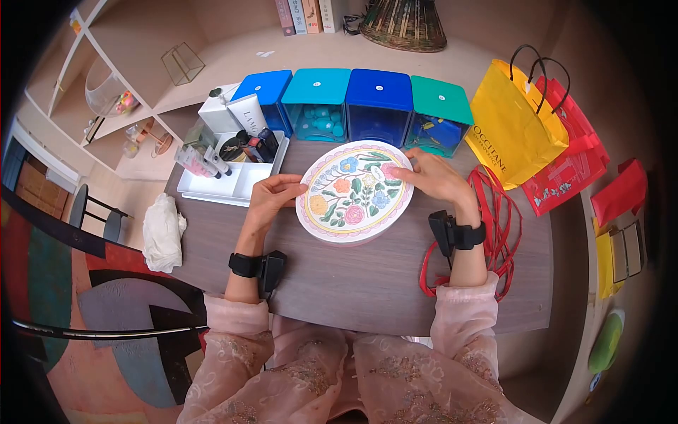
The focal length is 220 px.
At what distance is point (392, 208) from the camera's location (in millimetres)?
329

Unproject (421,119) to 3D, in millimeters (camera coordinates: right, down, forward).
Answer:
(192, -215, 393)

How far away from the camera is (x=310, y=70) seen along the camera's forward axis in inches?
15.17

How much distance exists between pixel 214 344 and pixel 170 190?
0.434 metres

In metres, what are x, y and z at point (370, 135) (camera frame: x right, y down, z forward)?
(0.086, -0.184, 0.437)

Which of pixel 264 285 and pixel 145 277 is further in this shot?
pixel 145 277

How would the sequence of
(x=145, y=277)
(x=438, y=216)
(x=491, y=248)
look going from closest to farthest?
(x=438, y=216) < (x=491, y=248) < (x=145, y=277)

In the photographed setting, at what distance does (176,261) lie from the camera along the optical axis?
1.277ft

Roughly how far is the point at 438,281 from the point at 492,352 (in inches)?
6.72

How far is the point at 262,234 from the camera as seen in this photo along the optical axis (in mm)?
342

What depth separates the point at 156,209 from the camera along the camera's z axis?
40.1cm

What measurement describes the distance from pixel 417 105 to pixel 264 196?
30.9 centimetres

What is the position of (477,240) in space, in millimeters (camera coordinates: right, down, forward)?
(197, 26, 243)

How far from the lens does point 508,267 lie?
0.322 meters

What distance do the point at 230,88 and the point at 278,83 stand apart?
14.9 cm

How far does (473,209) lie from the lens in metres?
0.238

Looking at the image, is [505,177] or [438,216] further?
[505,177]

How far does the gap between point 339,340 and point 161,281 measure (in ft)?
2.630

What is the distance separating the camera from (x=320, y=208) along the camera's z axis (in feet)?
1.116

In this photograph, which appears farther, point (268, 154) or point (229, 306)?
point (268, 154)

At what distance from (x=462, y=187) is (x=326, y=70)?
356 mm

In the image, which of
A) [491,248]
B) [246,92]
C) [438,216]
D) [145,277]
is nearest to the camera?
[438,216]

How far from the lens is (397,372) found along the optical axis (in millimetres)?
259
